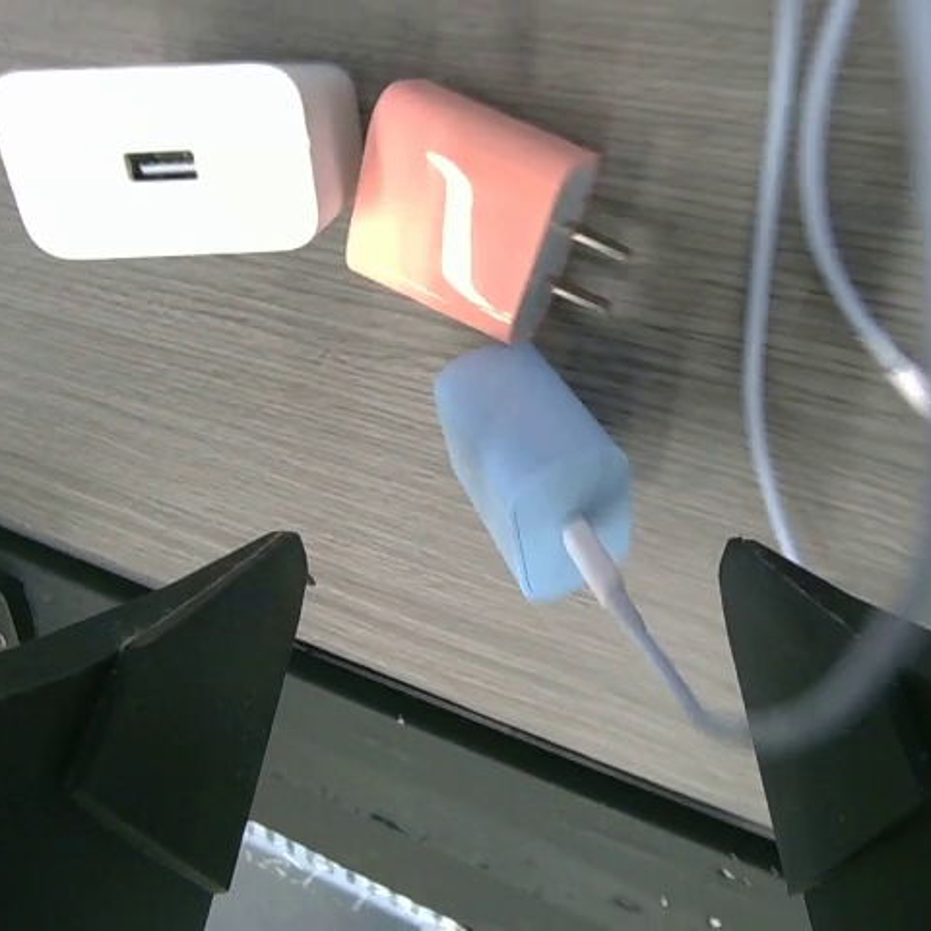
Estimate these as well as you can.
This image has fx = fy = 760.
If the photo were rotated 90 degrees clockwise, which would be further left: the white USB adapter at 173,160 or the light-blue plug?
The light-blue plug
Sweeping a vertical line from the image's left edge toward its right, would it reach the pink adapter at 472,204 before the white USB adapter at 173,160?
No
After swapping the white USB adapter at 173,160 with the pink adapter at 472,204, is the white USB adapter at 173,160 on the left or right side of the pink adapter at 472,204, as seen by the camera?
Right
